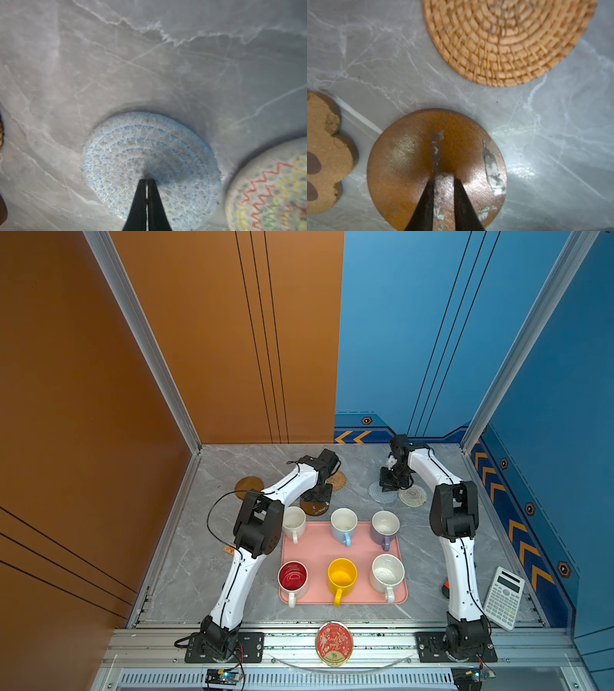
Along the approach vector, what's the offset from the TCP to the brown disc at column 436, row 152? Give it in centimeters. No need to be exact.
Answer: About 1 cm along the axis.
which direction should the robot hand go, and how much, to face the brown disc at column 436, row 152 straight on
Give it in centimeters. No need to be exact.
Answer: Shift it 1 cm to the left and 2 cm up.
